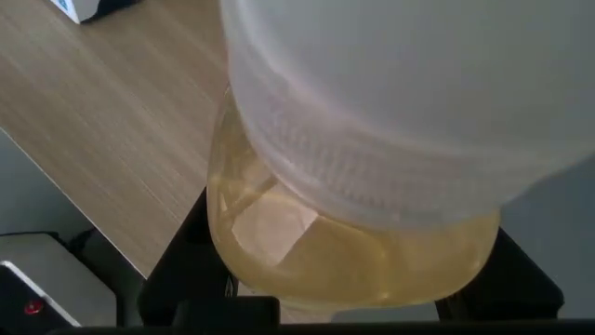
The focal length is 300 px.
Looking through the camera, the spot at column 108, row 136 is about 36.1 centimeters away.
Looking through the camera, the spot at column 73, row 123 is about 35.6 centimeters away.
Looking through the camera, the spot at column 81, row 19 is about 40.5 centimeters away.
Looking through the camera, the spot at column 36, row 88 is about 35.9 centimeters away.
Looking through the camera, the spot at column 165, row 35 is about 44.8 centimeters away.
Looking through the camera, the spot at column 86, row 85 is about 38.0 centimeters away.
